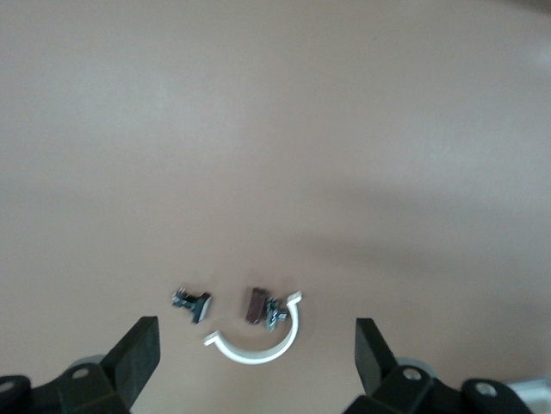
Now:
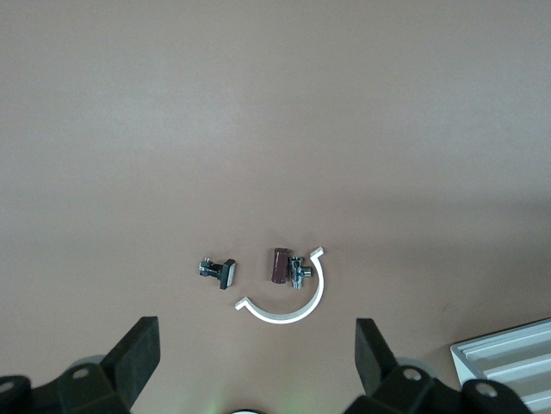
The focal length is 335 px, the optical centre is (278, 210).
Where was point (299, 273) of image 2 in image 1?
[274, 316]
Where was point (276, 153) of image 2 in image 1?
[267, 193]
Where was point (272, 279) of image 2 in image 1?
[246, 317]
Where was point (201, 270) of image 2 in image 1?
[175, 300]
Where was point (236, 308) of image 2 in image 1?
[205, 344]
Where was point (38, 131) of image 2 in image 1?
[13, 136]
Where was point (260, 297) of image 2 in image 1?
[232, 332]
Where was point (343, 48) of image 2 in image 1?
[347, 98]
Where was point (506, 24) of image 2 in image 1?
[504, 100]
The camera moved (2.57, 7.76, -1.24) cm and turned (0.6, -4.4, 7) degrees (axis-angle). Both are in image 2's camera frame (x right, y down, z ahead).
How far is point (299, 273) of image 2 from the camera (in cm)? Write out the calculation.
Same point in image 1: (274, 316)
Lens distortion: small
With the camera's turn undone = (274, 316) rotated by (-0.6, 4.4, -7) degrees = (313, 318)
Disparity in y = 318 − 273 = 45 px
Pixels from centre = 318 − 210 = 108 px
Depth = (focal length × move down − pixels from centre × move ahead) / disparity = (335 × 7.76 − 108 × (-1.24)) / 45 = (2599.6 − (-133.92)) / 45 = 2733.52 / 45 = 60.7 cm
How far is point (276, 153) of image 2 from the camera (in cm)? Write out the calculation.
Same point in image 1: (267, 193)
Lens distortion: small
With the camera's turn undone = (267, 193) rotated by (-0.6, 4.4, -7) degrees = (291, 196)
Disparity in y = 196 − 153 = 43 px
Pixels from centre = 196 − 210 = -14 px
Depth = (focal length × move down − pixels from centre × move ahead) / disparity = (335 × 7.76 − (-14) × (-1.24)) / 43 = (2599.6 − 17.36) / 43 = 2582.24 / 43 = 60.1 cm
